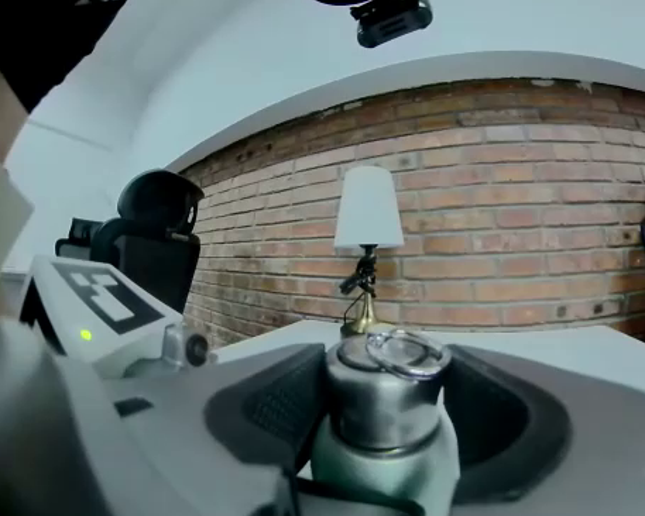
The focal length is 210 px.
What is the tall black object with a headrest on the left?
an office chair

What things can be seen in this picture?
a lamp, a brick wall, a black chair, a bottle with a metal lid, a white table, gripper parts

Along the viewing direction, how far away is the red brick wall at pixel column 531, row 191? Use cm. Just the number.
34.0

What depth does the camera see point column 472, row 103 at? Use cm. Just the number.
41.0

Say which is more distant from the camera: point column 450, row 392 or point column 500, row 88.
point column 500, row 88

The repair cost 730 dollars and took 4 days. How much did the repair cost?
The repair cost 730 dollars.

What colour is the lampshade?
The lampshade is white.

